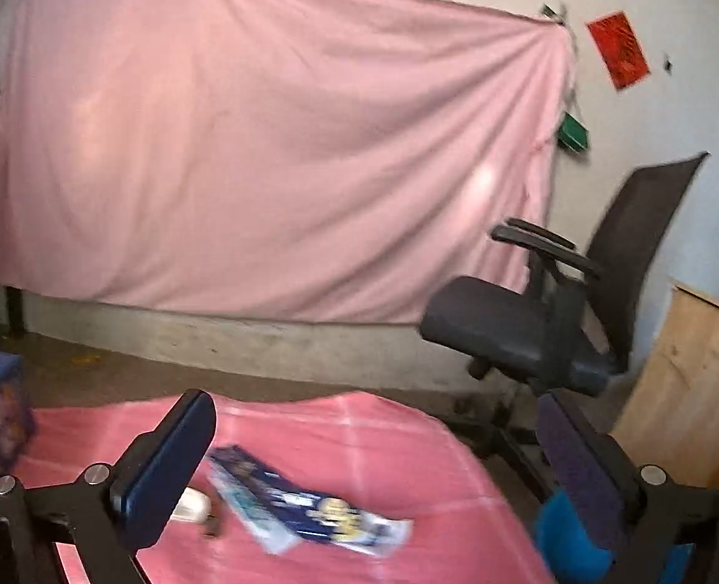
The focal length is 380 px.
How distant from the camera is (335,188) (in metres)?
1.058

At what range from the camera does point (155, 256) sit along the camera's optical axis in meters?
1.003

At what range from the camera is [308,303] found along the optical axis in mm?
1150

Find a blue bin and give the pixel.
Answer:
(580, 548)

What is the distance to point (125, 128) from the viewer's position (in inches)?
34.03

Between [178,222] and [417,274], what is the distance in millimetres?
735

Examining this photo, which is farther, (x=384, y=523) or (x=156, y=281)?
(x=156, y=281)

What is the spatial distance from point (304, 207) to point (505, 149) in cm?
65.9

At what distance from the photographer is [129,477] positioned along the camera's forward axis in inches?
2.48

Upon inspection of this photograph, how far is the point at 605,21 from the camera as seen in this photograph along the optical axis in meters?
1.023

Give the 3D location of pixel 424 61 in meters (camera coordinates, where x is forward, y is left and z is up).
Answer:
(0.978, -0.191, 0.691)

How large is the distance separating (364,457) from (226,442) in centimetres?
11.4

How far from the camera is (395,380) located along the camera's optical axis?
136.2 centimetres

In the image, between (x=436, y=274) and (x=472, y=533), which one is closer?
(x=472, y=533)

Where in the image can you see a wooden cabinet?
(705,380)

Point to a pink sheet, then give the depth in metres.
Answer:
(258, 151), 0.986 metres

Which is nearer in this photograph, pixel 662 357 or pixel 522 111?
pixel 662 357

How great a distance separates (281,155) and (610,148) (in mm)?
1250

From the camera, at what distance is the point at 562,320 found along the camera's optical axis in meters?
0.562

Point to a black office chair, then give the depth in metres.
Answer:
(549,312), 0.582 metres

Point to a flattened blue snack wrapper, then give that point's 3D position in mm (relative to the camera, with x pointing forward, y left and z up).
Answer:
(308, 511), at (230, 36, -151)

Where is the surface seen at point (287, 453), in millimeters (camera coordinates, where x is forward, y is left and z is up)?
(284, 58, -130)
